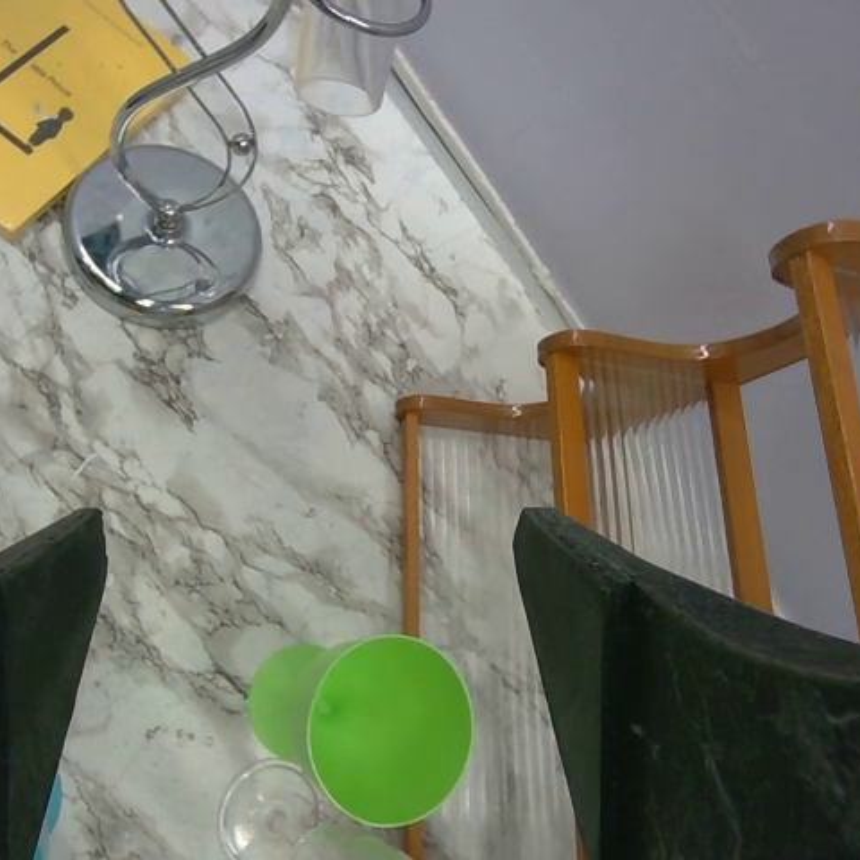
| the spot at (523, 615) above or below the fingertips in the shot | Below. |
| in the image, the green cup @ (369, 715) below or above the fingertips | Below. |
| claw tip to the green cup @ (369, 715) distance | 30.0 cm. |
